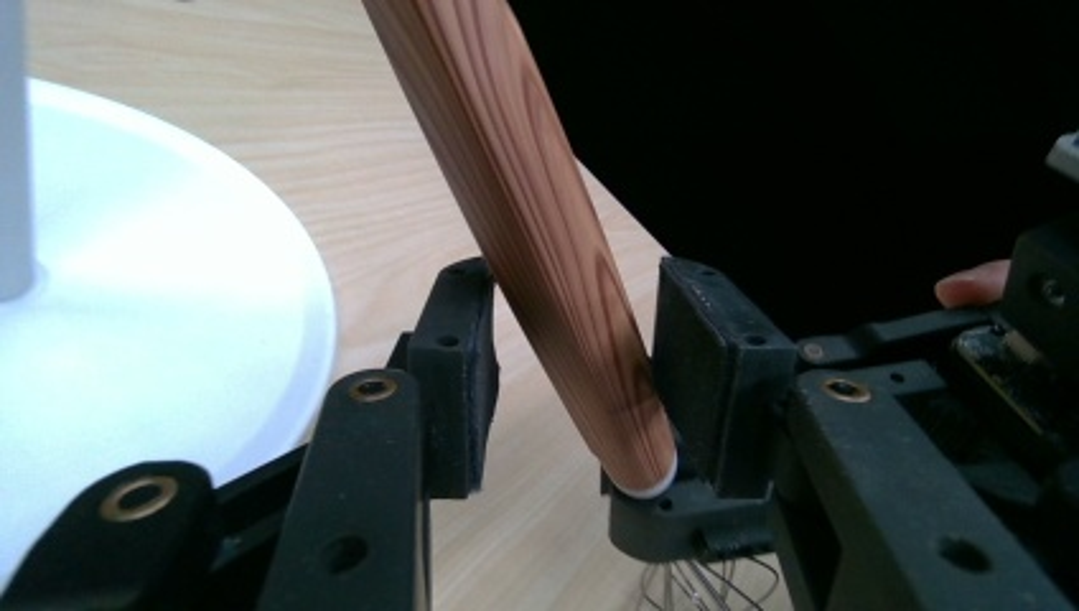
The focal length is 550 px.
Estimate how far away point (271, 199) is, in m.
0.247
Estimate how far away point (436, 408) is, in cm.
7.6
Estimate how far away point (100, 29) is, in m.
0.276
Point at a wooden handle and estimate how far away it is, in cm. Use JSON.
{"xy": [461, 62], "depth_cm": 7.1}
